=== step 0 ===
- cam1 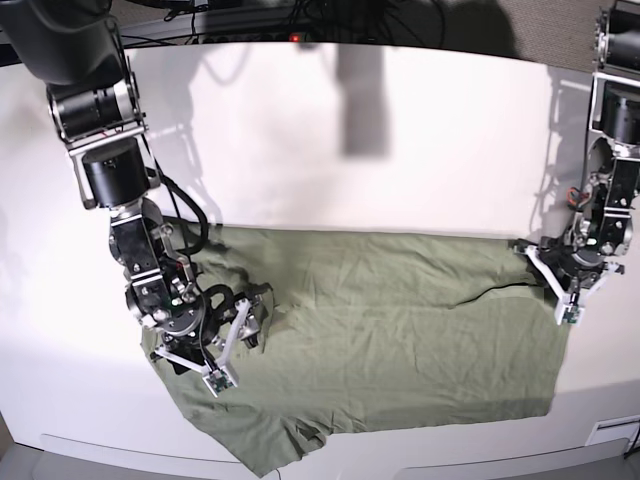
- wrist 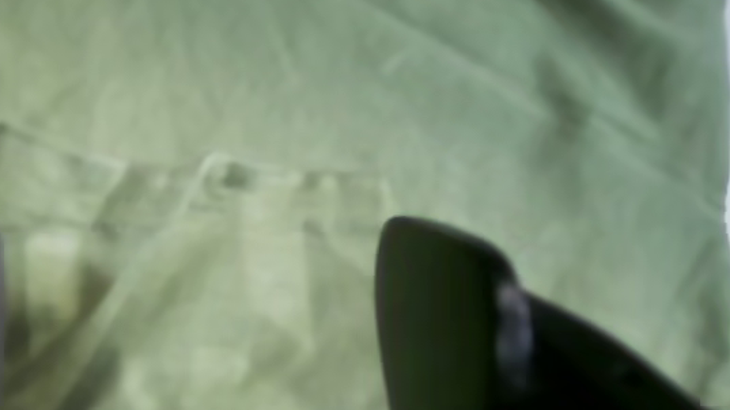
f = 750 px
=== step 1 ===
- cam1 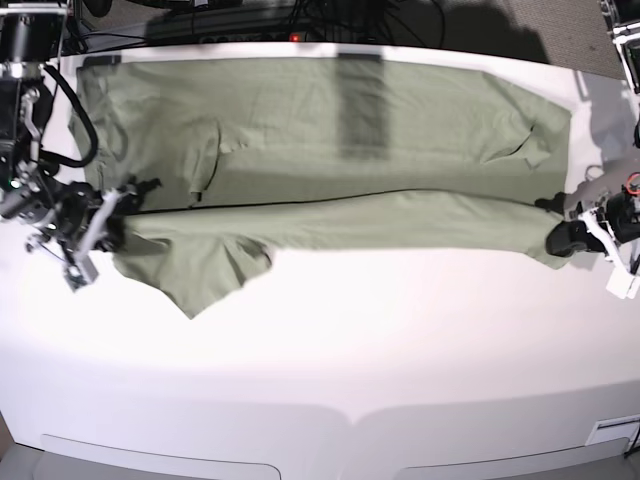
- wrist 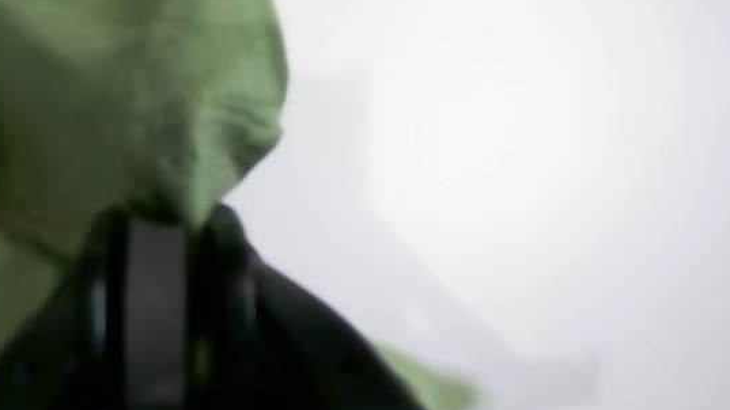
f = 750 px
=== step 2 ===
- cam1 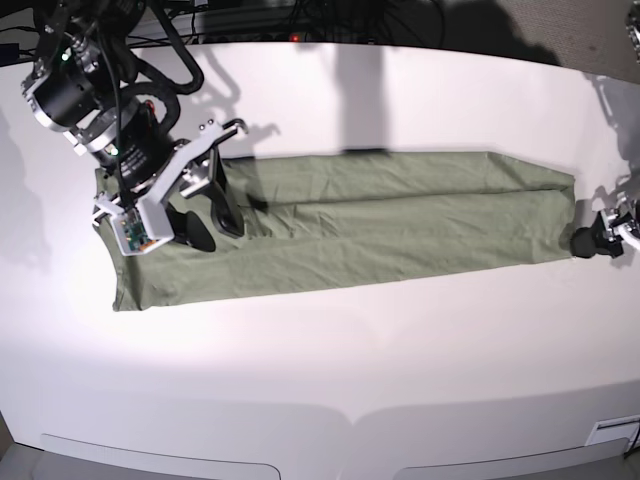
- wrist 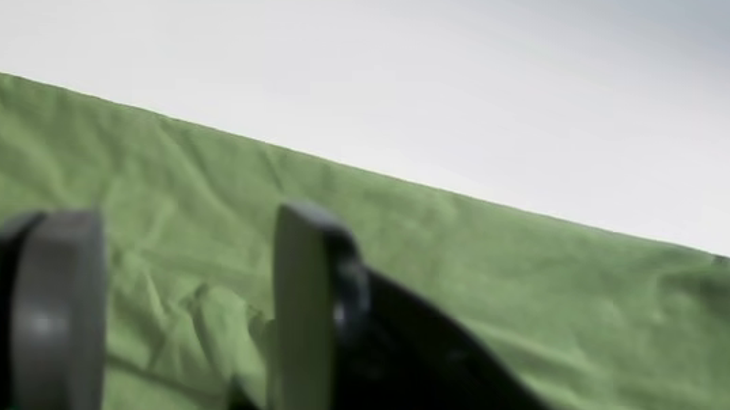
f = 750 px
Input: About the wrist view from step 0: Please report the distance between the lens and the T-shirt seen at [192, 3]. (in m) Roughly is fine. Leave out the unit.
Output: 0.19
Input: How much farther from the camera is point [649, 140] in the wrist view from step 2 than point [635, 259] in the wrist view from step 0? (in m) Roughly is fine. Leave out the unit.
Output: 0.17
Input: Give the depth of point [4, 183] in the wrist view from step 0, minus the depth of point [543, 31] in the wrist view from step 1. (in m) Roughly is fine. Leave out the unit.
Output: -0.10
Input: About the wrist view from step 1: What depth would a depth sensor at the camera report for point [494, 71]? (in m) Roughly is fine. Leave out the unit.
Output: 0.24
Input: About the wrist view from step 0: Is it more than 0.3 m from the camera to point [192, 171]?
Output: no
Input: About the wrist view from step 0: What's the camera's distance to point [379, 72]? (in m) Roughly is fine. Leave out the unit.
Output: 0.21
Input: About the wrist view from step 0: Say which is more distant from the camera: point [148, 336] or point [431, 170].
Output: point [431, 170]
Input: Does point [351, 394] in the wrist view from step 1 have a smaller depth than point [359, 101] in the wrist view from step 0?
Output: yes
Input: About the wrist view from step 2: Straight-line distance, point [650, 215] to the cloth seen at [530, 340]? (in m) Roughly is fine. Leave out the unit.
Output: 0.09
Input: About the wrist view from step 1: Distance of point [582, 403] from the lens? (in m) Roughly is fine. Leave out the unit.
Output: 0.24
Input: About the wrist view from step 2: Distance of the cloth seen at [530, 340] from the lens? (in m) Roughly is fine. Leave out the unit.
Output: 0.34
